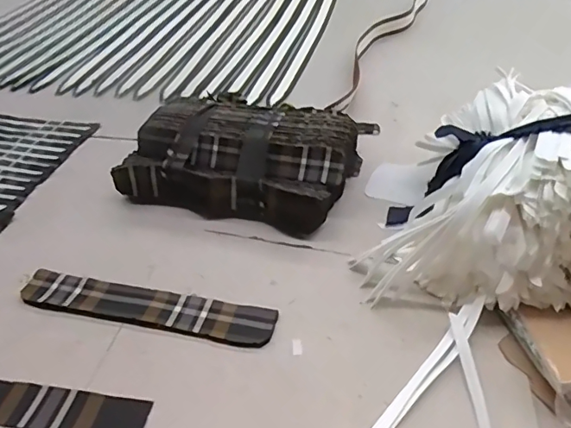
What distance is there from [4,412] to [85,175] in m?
0.333

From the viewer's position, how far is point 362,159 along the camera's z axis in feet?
2.169

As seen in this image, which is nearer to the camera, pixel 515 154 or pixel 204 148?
pixel 515 154

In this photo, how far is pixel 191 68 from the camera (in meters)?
0.954

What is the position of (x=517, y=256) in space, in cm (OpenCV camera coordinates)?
(19.9, 3.7, 42.8)

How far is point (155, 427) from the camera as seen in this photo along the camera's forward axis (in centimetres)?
39.5

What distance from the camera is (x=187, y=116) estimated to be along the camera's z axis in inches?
24.79

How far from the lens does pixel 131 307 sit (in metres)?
0.486

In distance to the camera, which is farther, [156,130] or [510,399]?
[156,130]

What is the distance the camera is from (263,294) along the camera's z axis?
496 mm

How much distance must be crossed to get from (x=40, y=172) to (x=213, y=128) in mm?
266

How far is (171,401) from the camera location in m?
0.410

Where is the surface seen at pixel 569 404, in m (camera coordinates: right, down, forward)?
(0.216, 0.145, 0.382)

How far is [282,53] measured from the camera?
38.41 inches

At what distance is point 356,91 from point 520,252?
0.434m

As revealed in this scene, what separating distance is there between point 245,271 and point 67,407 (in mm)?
204

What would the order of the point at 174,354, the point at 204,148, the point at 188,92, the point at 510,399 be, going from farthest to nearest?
the point at 188,92 → the point at 204,148 → the point at 174,354 → the point at 510,399

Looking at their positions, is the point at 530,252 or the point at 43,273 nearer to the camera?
the point at 530,252

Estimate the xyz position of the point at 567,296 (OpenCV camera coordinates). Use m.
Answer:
(0.248, 0.072, 0.439)

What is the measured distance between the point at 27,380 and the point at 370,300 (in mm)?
318

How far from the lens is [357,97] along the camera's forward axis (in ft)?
2.556

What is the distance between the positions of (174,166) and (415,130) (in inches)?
14.42

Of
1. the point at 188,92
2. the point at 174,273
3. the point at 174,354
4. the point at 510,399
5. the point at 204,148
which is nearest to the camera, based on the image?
the point at 510,399
